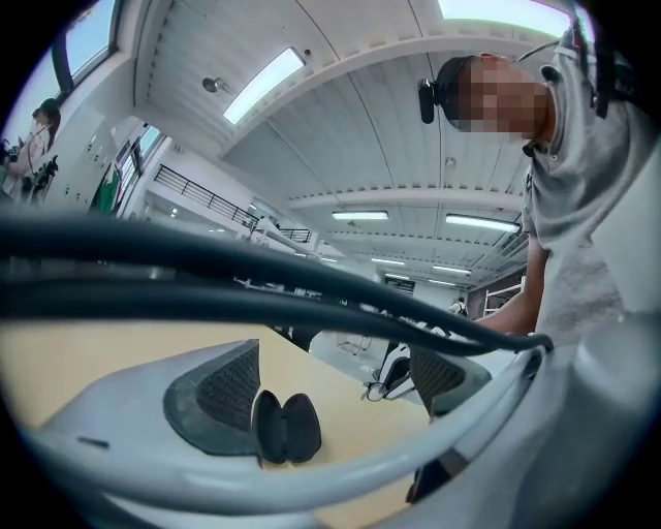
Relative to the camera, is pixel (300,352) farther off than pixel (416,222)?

No

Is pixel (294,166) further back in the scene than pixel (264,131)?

Yes

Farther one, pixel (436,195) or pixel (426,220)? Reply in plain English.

Of pixel (436,195) and pixel (426,220), the more distant from the viewpoint is pixel (426,220).

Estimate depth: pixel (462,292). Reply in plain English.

Looking through the camera, pixel (462,292) is about 4.1m away.

